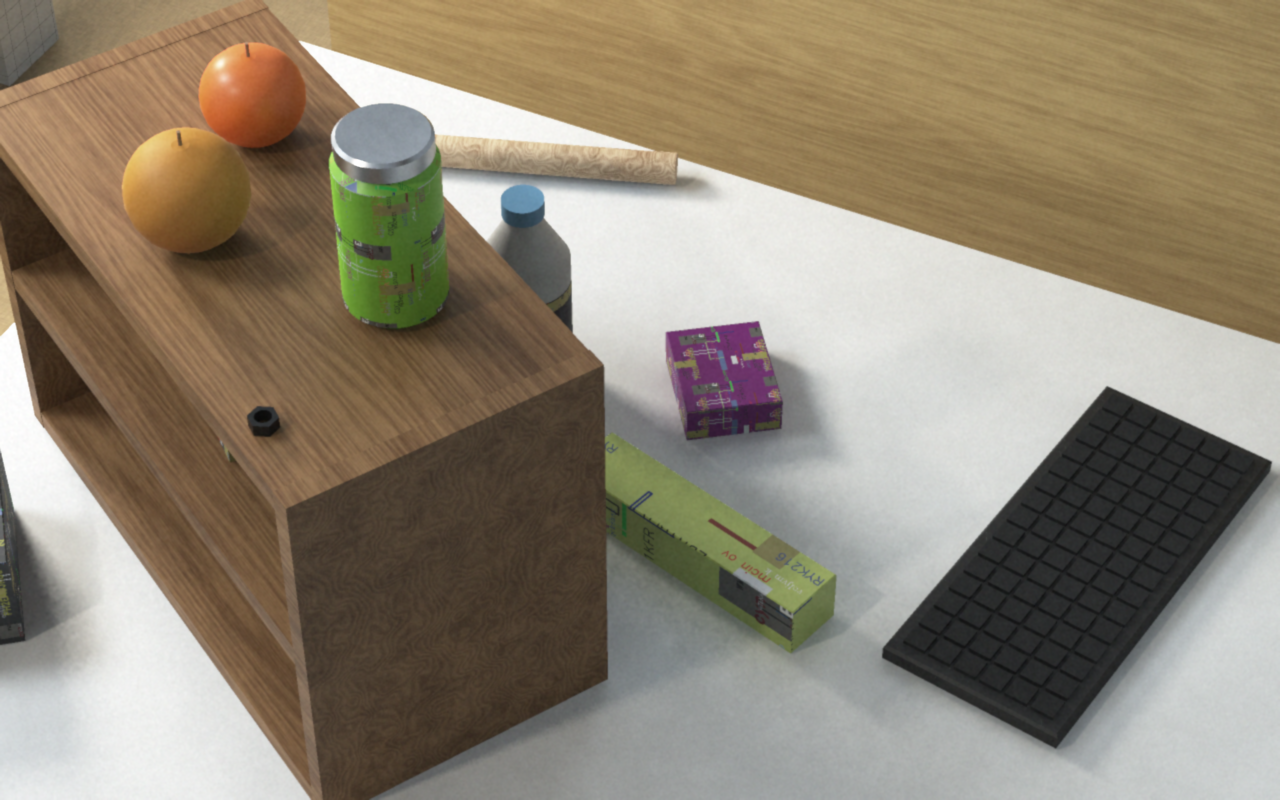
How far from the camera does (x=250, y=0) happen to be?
6.205 ft

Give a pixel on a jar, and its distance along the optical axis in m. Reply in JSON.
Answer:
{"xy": [389, 215], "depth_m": 1.593}

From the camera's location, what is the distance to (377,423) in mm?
1606

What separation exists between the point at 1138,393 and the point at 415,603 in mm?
617

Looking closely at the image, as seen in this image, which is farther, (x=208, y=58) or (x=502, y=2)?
(x=502, y=2)

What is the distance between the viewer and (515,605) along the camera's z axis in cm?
173.2

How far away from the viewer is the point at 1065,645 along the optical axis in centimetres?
183.5

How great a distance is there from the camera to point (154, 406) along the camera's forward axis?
1.805 meters

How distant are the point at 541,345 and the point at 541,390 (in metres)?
0.038

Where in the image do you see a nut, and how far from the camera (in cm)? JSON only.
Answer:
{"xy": [262, 416], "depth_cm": 160.5}

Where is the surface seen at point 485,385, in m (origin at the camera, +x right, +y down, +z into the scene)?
(-0.089, -0.008, 1.628)

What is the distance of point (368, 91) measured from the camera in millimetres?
2276

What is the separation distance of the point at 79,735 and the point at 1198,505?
0.761m

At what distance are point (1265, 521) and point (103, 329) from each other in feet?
2.611

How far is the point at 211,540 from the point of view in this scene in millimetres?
1725

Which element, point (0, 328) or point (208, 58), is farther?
point (0, 328)

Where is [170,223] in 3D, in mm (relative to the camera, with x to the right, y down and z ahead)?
(-277, -104, 1666)

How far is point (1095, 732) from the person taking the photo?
180.6 cm

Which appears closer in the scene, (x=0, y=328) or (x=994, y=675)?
(x=994, y=675)
